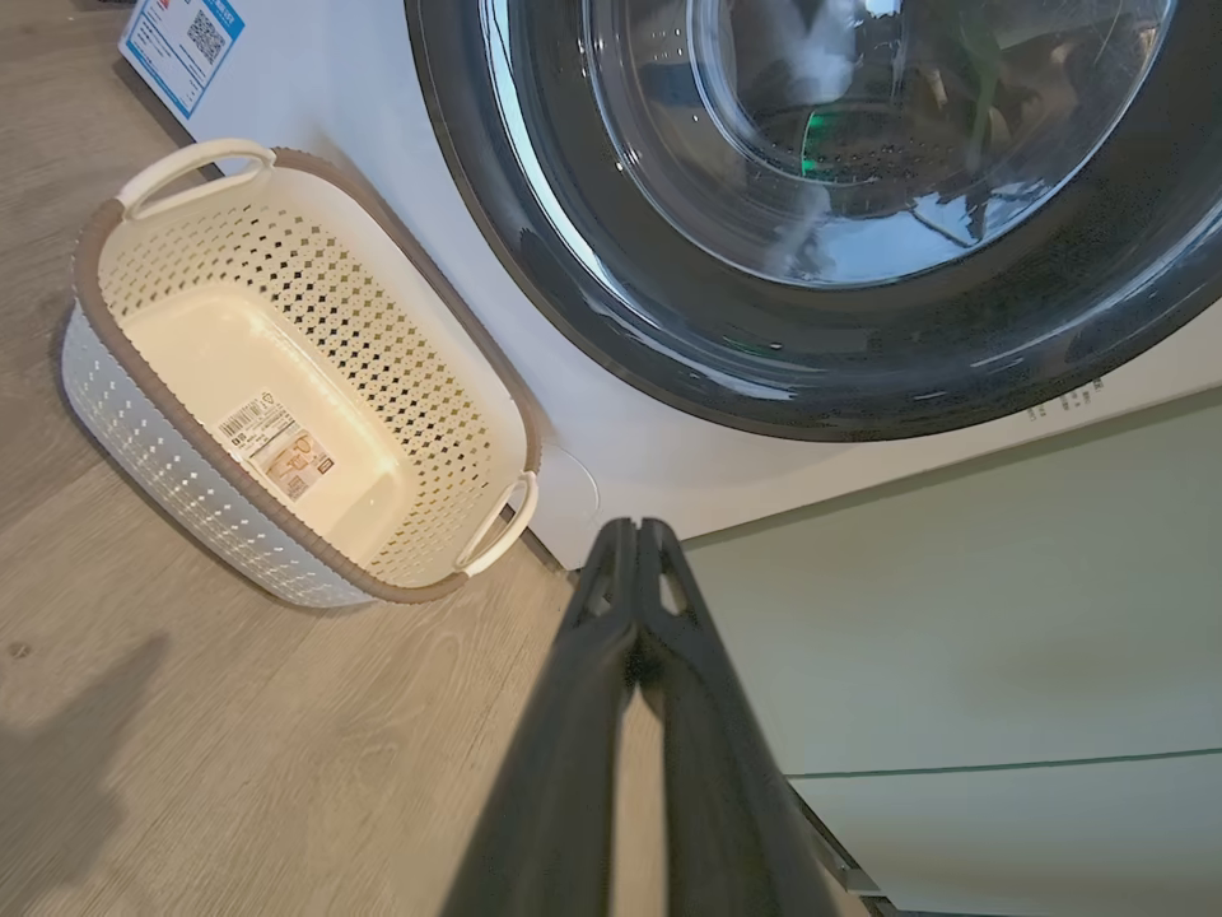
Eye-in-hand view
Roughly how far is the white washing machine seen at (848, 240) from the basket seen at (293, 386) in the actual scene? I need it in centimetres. 43.7cm.
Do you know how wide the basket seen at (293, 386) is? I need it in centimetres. 29.2cm.
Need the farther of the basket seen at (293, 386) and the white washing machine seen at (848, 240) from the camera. The basket.
